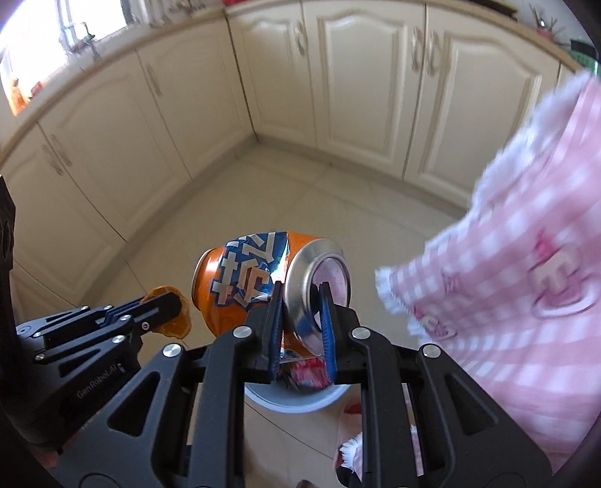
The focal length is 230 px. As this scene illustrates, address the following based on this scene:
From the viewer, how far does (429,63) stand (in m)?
0.446

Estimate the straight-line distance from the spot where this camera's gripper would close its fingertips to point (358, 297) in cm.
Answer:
60.5

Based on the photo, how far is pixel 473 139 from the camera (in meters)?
0.525

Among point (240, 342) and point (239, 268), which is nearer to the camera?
point (240, 342)

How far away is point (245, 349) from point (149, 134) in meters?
0.953

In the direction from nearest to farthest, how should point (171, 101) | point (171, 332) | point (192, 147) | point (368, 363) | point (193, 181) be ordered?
point (368, 363)
point (171, 332)
point (171, 101)
point (192, 147)
point (193, 181)

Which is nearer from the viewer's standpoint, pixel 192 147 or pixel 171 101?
pixel 171 101

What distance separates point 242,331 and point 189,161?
105.3 centimetres

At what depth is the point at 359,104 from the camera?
708 millimetres

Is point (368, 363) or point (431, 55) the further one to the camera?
point (431, 55)

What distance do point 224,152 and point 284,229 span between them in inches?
22.05

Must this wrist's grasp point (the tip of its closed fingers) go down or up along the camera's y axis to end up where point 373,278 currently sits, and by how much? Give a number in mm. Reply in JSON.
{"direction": "down", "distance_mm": 117}

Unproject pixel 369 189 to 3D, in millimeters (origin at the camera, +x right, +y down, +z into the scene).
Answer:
(284, -176, 950)

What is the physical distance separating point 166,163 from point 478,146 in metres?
1.166

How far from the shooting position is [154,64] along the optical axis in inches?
21.67

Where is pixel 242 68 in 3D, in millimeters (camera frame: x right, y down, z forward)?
(-280, -759, 859)

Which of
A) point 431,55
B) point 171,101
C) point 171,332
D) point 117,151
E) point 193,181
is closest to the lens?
point 171,332

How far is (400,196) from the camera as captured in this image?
2.989 feet

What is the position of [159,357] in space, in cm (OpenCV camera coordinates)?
(-5.0, 4.4, 6.0)

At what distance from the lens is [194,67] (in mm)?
695

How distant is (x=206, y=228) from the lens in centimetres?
91.4

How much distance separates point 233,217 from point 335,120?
22.48 inches

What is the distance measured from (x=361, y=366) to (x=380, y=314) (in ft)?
2.129

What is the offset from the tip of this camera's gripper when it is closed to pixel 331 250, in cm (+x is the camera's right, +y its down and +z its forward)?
(1.6, -2.5, 0.8)

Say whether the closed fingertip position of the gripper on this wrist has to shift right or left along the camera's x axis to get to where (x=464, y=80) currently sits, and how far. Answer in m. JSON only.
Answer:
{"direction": "right", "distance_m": 0.443}

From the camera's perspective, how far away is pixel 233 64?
0.831 m

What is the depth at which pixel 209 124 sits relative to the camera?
0.929m
